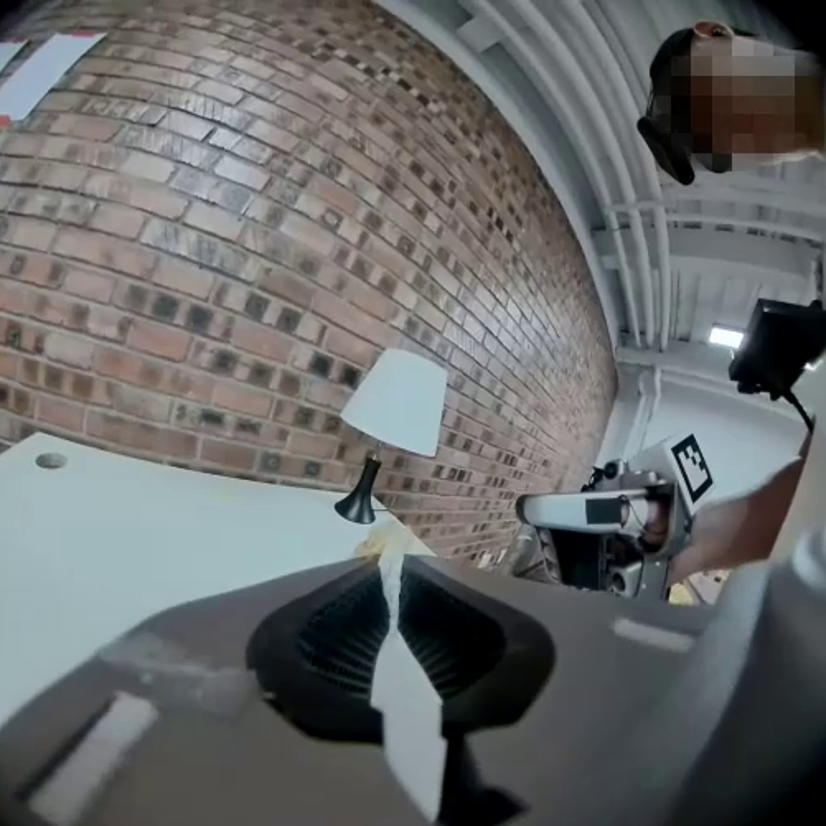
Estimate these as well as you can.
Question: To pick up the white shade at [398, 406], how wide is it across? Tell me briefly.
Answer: Probably around 0.167 m.

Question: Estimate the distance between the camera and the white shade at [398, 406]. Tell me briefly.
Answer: About 0.444 m.

